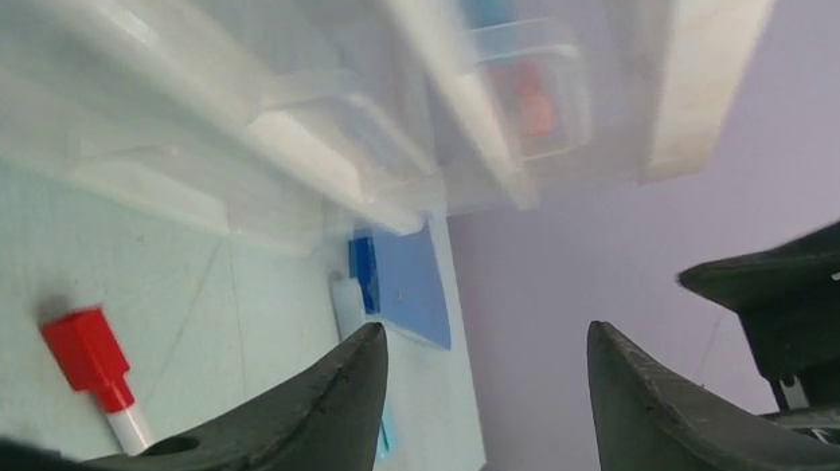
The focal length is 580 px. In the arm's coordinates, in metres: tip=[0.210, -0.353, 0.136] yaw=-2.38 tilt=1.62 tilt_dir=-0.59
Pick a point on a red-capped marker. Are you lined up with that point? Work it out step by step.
Red-capped marker: pixel (77, 336)
Going straight down, the gripper lands at: (42, 411)
Offset right in the picture ~ -0.011 m (measured parallel to the ground, though from here the point appears right of the landing spot)
Offset up in the picture ~ 0.017 m
Picture right, in the arm's axes = (cos(yaw), sin(yaw)) = (cos(-2.38), sin(-2.38)) = (-0.724, -0.690)
Picture up, in the arm's axes = (-sin(yaw), cos(yaw)) = (0.690, -0.724)
Move = offset right * picture right + offset up * picture up = -0.011 * (-0.724, -0.690) + 0.017 * (0.690, -0.724) = (0.020, -0.005) m
Target = tip + move = (0.210, -0.353) + (0.020, -0.005) = (0.230, -0.358) m
Distance to move = sqrt(0.020**2 + (-0.005)**2) = 0.021 m
Lined up (within 0.02 m)? 0.021 >= 0.02, so no
